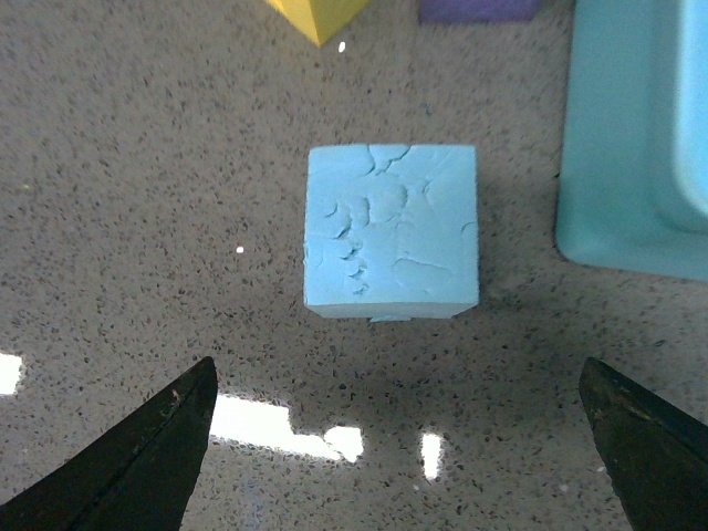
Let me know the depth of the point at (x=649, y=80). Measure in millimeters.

about 125 mm

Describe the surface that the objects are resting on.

A speckled grey, shiny surface

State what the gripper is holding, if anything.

Nothing

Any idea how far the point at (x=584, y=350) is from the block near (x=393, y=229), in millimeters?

about 111 mm

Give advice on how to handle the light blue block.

Grip it gently by two opposite sides, since its surface looks cracked and dented.

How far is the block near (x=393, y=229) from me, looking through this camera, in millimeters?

about 149 mm

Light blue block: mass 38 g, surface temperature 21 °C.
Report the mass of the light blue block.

38 g

